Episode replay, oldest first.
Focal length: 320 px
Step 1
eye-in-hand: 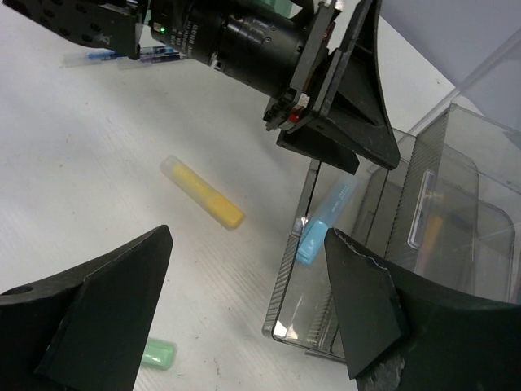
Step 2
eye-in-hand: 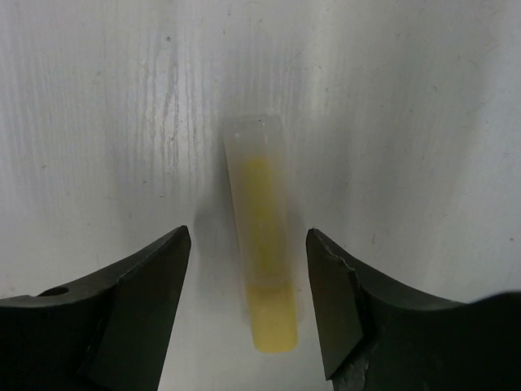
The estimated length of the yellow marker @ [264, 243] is 11 centimeters.
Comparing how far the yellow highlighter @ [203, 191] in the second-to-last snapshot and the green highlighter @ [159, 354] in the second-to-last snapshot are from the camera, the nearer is the green highlighter.
